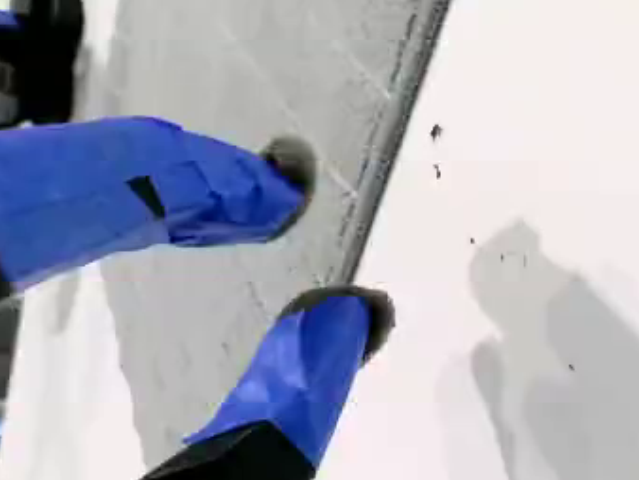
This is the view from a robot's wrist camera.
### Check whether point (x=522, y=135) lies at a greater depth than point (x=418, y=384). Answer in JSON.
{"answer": false}

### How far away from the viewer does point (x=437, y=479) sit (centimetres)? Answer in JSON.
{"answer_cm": 16.0}

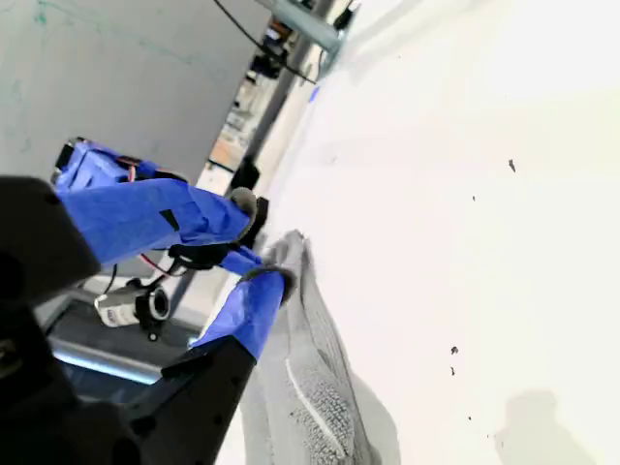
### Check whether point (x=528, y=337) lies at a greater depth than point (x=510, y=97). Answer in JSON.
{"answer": false}

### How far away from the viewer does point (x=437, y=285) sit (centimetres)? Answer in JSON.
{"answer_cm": 20.2}

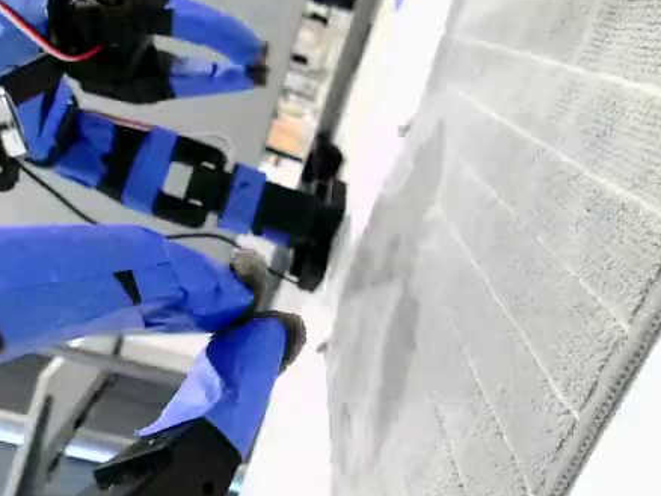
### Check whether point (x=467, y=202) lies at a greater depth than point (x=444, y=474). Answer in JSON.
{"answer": true}

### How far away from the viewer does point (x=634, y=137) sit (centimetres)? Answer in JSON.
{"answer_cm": 17.0}

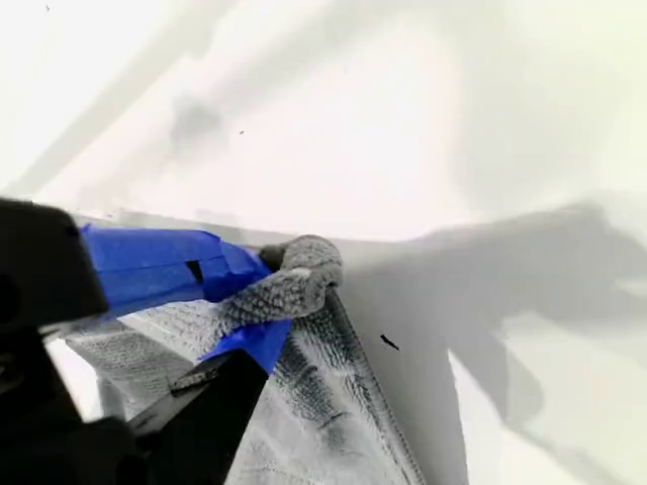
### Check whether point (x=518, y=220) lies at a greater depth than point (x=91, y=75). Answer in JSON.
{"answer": false}

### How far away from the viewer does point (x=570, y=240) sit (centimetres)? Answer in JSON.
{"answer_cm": 12.6}

